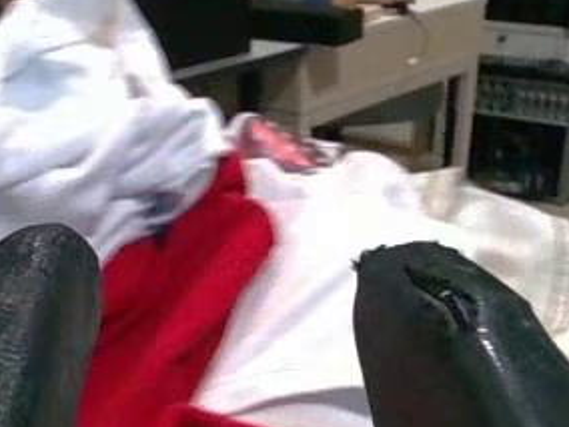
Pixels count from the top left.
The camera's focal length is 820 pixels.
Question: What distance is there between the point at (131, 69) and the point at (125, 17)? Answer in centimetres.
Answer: 4.3 centimetres

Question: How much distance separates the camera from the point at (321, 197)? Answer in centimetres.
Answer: 37.0 centimetres

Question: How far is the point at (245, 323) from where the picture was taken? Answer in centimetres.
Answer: 29.7 centimetres

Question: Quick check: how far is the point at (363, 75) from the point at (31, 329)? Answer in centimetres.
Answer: 126.8 centimetres

